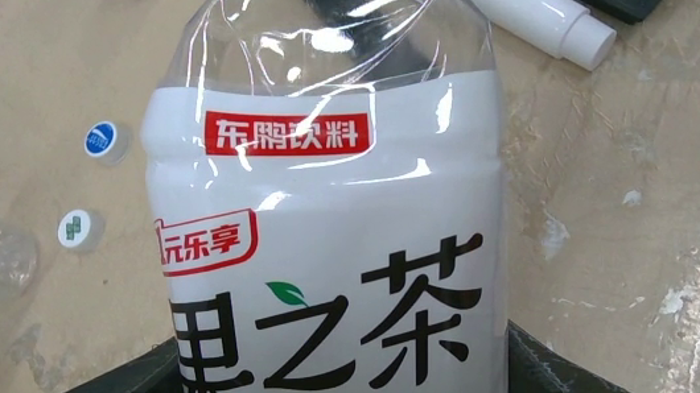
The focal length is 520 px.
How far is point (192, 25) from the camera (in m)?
0.090
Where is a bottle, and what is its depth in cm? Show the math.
Location: (322, 121)
Edge pixels: (159, 238), (500, 232)
Span in pixels = √((500 − 159)² + (238 − 232)²) = 341 px
True span ≈ 5.9 cm
Depth = focal length × true span / span in pixels = 520 × 5.9 / 341 = 9.0 cm
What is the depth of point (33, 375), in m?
0.355
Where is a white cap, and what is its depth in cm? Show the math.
Location: (82, 227)
Edge pixels: (58, 231), (103, 231)
Span in pixels = 103 − 58 = 45 px
True span ≈ 3.2 cm
Depth = focal length × true span / span in pixels = 520 × 3.2 / 45 = 37.0 cm
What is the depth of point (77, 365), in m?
0.348
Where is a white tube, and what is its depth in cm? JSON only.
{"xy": [538, 13], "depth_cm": 29.8}
